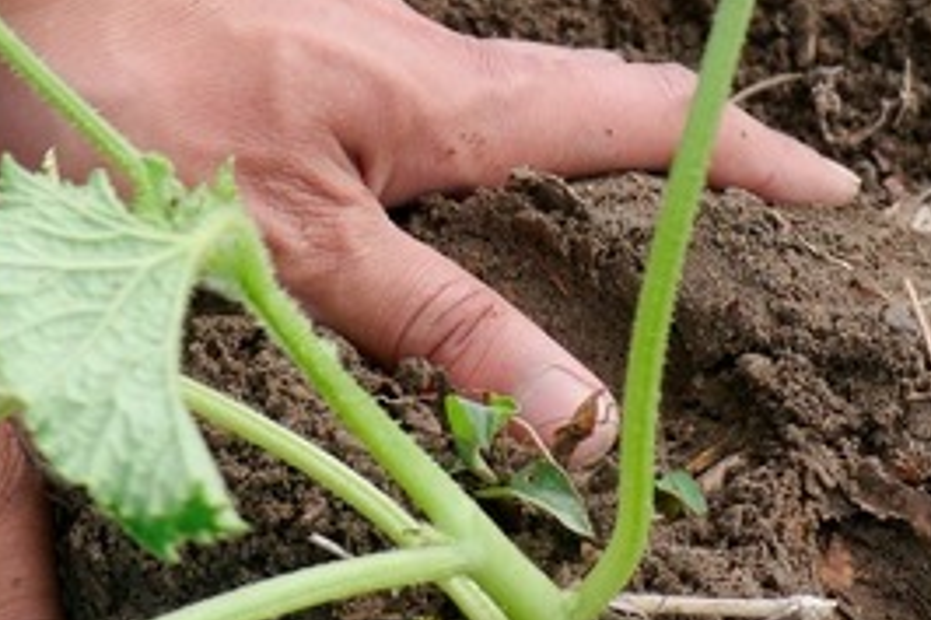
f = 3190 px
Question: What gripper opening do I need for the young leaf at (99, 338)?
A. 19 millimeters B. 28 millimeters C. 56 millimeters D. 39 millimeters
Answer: C

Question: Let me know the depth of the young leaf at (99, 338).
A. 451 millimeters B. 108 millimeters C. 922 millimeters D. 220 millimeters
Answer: A

